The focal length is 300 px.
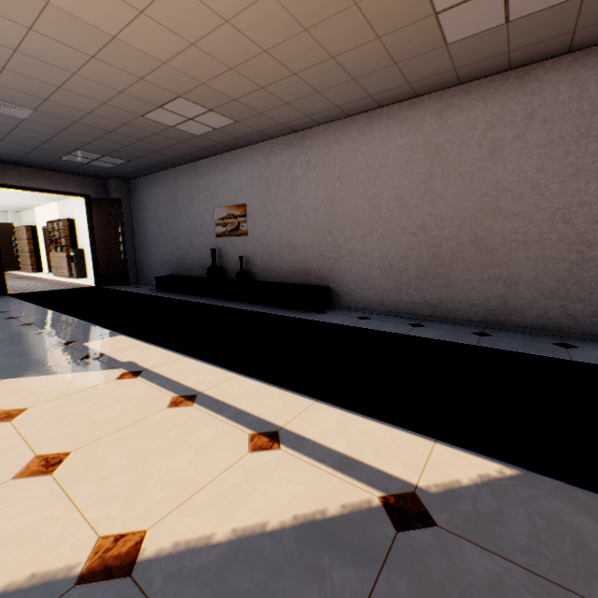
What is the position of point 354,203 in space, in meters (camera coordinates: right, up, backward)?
(0.88, 1.51, -4.71)

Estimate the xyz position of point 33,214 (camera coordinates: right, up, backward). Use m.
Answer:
(-12.54, 3.99, -14.10)

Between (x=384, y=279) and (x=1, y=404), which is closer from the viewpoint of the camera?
(x=1, y=404)

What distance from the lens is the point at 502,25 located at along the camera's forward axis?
8.89 feet

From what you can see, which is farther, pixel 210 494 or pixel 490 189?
pixel 490 189

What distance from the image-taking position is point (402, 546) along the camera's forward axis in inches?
40.8

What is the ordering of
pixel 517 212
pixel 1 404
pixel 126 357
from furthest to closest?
pixel 517 212 > pixel 126 357 > pixel 1 404

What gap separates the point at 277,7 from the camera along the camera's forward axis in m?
2.48

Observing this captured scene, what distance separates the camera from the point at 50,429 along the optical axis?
173 centimetres

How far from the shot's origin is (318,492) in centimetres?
127

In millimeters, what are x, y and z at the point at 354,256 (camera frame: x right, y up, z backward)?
(898, 686, -4828)

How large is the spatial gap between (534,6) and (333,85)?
1.96m

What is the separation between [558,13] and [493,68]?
797 millimetres

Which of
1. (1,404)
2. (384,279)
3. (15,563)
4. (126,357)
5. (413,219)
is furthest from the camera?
(384,279)

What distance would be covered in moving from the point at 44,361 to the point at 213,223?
4551 millimetres

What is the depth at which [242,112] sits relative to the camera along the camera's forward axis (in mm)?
4391

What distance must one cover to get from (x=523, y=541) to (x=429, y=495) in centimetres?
32

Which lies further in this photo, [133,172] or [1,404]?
[133,172]

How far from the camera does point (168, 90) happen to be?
3.76 metres

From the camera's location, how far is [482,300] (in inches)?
152

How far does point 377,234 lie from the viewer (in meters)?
4.57

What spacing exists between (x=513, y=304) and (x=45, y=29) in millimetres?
5628

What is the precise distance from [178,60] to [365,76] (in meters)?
2.08
